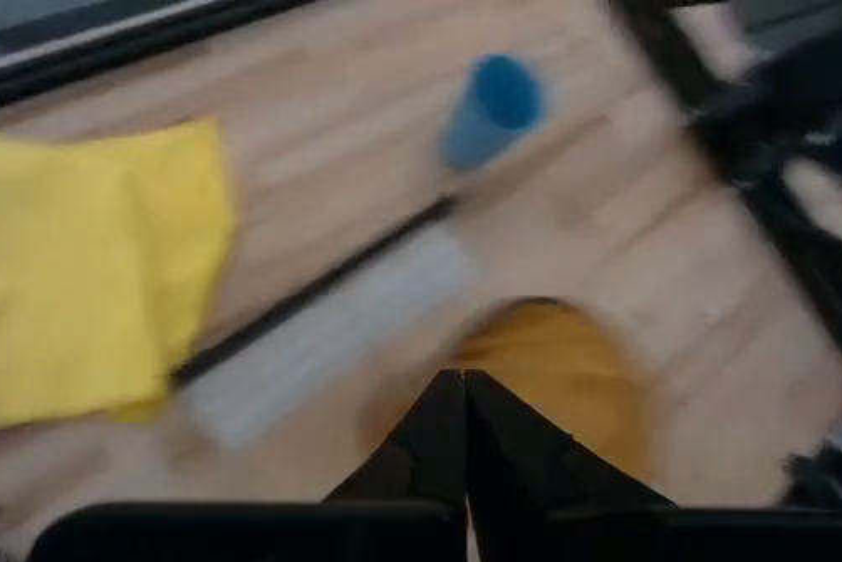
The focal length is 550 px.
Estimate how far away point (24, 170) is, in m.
0.409
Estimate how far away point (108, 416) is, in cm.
41.1
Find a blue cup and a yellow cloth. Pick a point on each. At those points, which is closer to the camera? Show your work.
Blue cup: pixel (512, 81), depth ≈ 50.7 cm
Yellow cloth: pixel (49, 244), depth ≈ 41.5 cm
Comparison: 41.5 < 50.7
Closer to the camera: yellow cloth
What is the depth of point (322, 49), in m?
0.542
